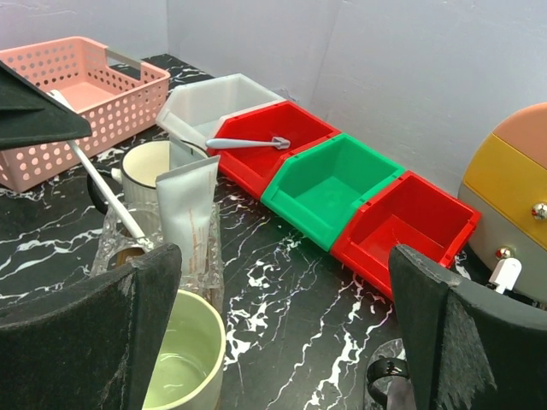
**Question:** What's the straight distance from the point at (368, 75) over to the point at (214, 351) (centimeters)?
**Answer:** ~56 cm

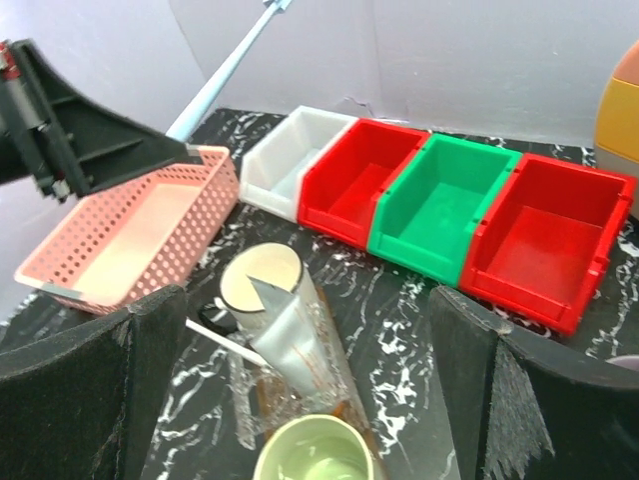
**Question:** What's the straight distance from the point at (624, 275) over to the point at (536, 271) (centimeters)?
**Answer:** ~9 cm

